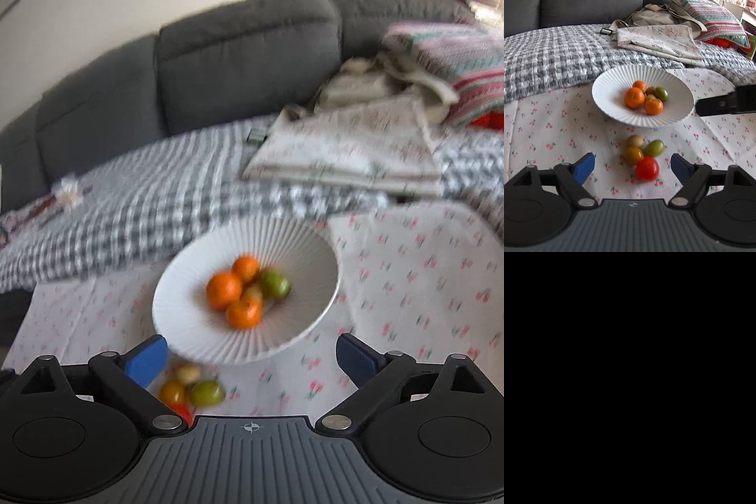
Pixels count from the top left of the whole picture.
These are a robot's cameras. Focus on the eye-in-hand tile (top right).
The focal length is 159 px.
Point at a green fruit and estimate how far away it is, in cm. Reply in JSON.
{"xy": [661, 93], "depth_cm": 33.1}
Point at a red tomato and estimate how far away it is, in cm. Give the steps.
Position in the image: (647, 168)
Edge pixels: (635, 169), (659, 169)
Apparent span = 659 - 635 = 24 px
True span ~ 3.5 cm
Depth = focal length * true span / apparent span = 159 * 3.5 / 24 = 23.2 cm
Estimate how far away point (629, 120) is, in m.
0.266
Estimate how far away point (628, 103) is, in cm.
31.7
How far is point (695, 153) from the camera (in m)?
0.271
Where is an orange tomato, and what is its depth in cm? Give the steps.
Position in the image: (633, 155)
Edge pixels: (624, 162), (639, 148)
Apparent span = sqrt((639 - 624)**2 + (162 - 148)**2) = 21 px
True span ~ 3.2 cm
Depth = focal length * true span / apparent span = 159 * 3.2 / 21 = 24.2 cm
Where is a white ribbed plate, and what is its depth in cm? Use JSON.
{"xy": [612, 84], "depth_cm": 35.5}
